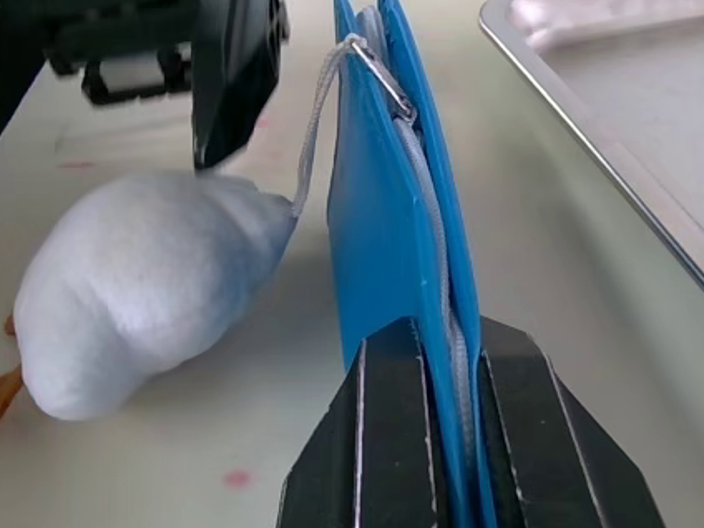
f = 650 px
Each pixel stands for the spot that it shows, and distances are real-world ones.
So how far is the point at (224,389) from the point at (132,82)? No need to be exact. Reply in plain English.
My estimate is 0.10 meters.
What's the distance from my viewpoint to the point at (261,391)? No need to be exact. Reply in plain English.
Somewhere near 0.18 meters.
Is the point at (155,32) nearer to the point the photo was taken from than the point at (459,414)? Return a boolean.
False
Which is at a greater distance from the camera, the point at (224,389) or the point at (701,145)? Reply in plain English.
The point at (701,145) is deeper.
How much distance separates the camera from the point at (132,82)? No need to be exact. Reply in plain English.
0.21 meters or so.
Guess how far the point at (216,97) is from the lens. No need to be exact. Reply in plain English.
Roughly 0.16 meters from the viewpoint.
